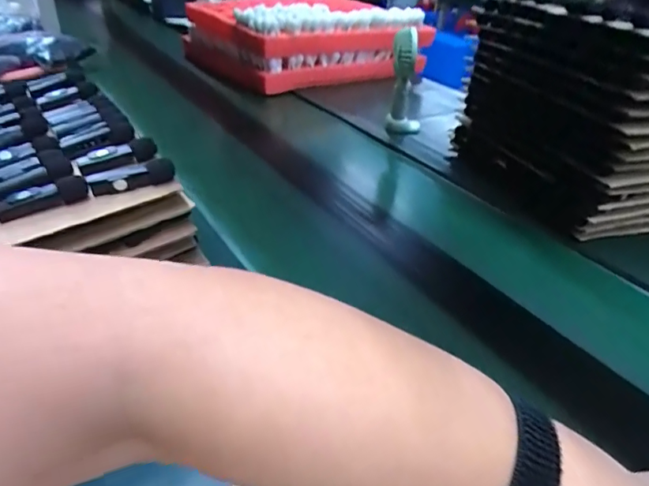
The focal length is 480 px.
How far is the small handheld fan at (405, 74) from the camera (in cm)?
89.5
